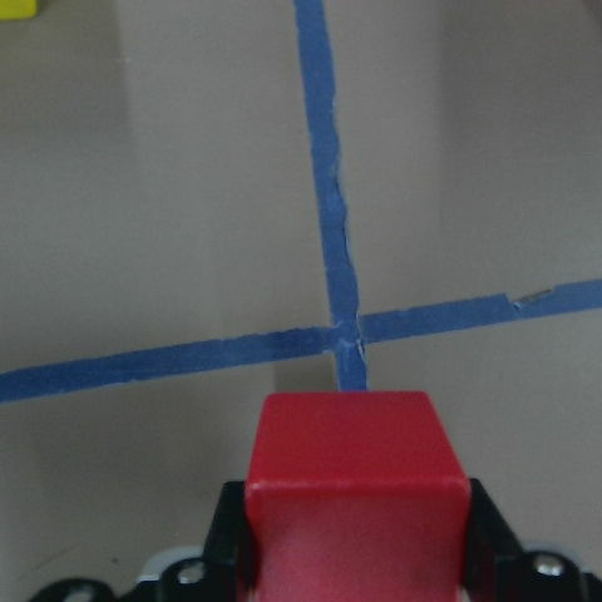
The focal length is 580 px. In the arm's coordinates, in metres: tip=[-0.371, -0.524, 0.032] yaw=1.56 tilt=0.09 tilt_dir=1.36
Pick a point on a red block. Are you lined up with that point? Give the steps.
Red block: pixel (358, 496)
Spot straight below the gripper: (349, 511)
Error right in the image ≈ -0.002 m
Error up in the image ≈ 0.015 m
Image right, in the arm's axes = (cos(yaw), sin(yaw)) = (cos(1.56), sin(1.56)) = (0.011, 1.000)
Image up, in the arm's axes = (-sin(yaw), cos(yaw)) = (-1.000, 0.011)
Move = error right × image right + error up × image up = -0.002 × (0.011, 1.000) + 0.015 × (-1.000, 0.011) = (-0.015, -0.002) m
New position = tip + move = (-0.371, -0.524) + (-0.015, -0.002) = (-0.386, -0.526) m
Distance to move = √((-0.015)² + (-0.002)²) = 0.015 m
Lined up (within 0.02 m)? 0.015 < 0.02, so yes
